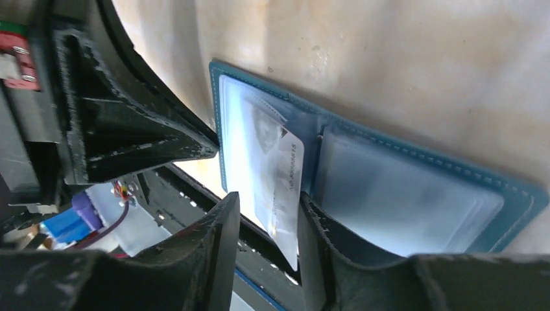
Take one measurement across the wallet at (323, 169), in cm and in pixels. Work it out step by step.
Real size ≈ 15.3 cm
Edge pixels: (217, 127), (509, 242)
Apparent size = √((509 − 217)² + (242 − 127)²) = 314 px
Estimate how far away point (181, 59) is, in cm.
17.9
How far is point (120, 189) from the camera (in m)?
0.436
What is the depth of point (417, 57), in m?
0.094
